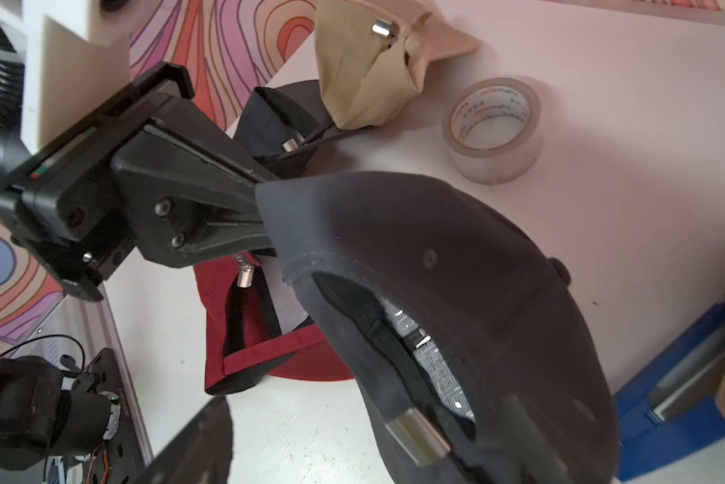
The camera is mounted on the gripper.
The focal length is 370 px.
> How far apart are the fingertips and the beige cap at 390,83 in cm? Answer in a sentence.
From the fingertips, the distance to the beige cap at 390,83 comes to 35.5 centimeters.
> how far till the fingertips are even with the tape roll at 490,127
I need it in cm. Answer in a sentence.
In the pointing direction, the distance still to close between the jaws and the tape roll at 490,127 is 36.4 centimeters.
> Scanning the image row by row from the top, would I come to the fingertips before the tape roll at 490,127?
No.
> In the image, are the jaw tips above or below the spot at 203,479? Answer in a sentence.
In the image, the jaw tips are above the spot at 203,479.
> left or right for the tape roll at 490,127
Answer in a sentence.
To center on the tape roll at 490,127, the arm must translate right.
